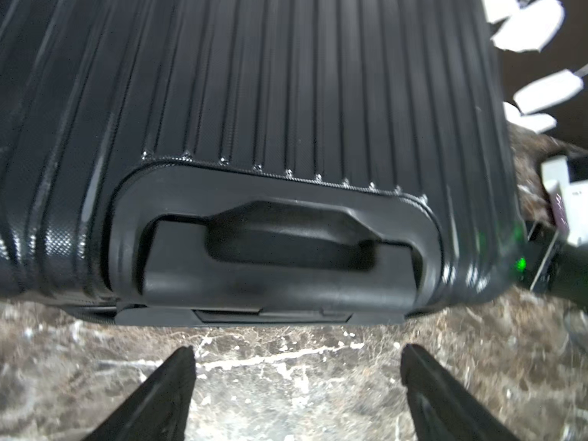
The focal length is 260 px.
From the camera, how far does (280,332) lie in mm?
327

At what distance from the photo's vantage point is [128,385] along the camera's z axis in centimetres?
27.9

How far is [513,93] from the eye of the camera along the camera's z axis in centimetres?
49.3

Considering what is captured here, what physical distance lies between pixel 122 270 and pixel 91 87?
0.09 meters

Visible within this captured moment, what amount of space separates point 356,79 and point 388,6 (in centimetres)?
7.4

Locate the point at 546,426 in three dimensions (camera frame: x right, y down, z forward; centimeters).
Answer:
(36.1, 27.6, 37.6)

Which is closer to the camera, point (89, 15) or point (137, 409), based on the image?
point (137, 409)

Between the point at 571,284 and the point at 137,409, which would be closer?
the point at 137,409

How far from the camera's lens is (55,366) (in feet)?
0.89

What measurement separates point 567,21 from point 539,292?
398 millimetres

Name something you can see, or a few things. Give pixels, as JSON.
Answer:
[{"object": "recessed black handle", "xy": [279, 242]}]

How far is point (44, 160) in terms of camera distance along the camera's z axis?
0.11m

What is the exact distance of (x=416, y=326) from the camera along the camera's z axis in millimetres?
371

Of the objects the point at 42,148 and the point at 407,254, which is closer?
the point at 42,148

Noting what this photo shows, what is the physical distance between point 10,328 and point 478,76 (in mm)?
484

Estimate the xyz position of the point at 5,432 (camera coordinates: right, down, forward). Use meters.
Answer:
(-0.271, 0.187, 0.249)

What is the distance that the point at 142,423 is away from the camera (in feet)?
0.22

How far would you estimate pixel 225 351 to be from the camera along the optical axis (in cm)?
30.8
